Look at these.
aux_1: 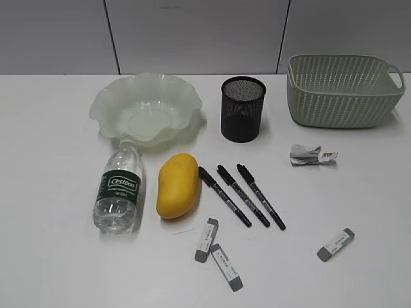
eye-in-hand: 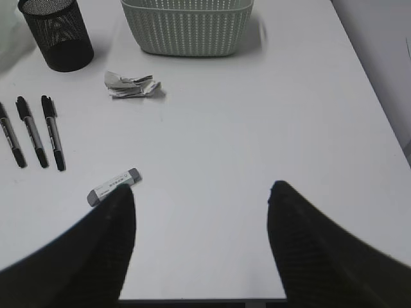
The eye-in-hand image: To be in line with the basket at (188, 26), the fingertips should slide 1.6 cm to the left.
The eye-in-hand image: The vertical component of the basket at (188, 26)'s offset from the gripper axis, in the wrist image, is 3.5 cm up.
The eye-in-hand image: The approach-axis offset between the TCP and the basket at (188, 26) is 39.7 cm.
